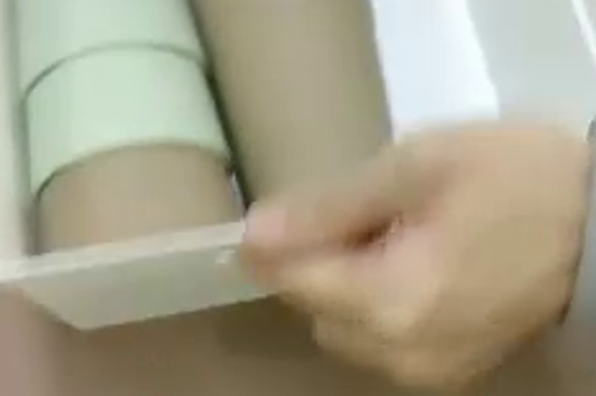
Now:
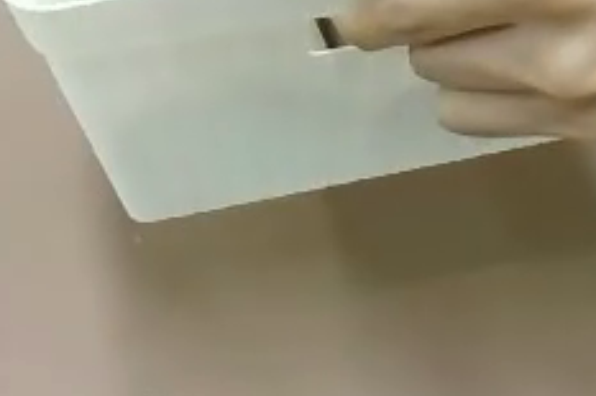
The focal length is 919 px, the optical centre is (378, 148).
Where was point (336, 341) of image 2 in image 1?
out of view
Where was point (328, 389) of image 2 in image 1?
out of view
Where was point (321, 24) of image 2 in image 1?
moved
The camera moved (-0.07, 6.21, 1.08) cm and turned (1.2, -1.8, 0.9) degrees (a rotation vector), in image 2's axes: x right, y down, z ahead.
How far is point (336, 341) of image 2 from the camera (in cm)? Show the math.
In image 1: out of view, so can't triangulate
Estimated depth ~ 47.1 cm
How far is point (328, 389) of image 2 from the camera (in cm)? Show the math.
In image 1: out of view, so can't triangulate
Estimated depth ~ 45.5 cm
